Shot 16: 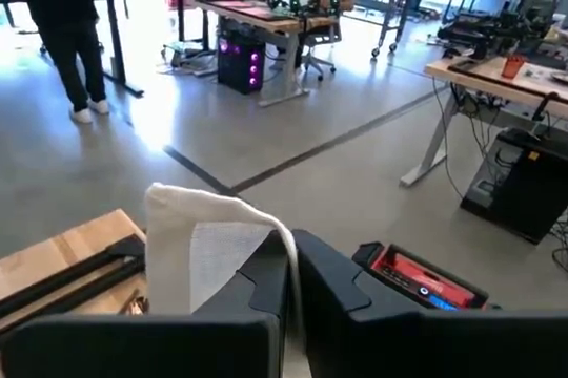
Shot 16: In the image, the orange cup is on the right.
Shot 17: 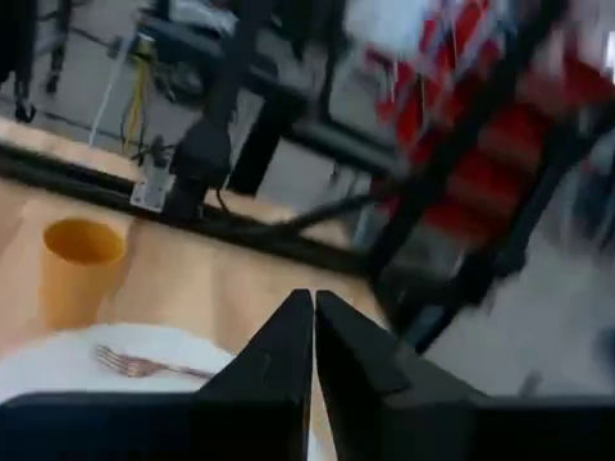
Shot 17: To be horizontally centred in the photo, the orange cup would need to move right.
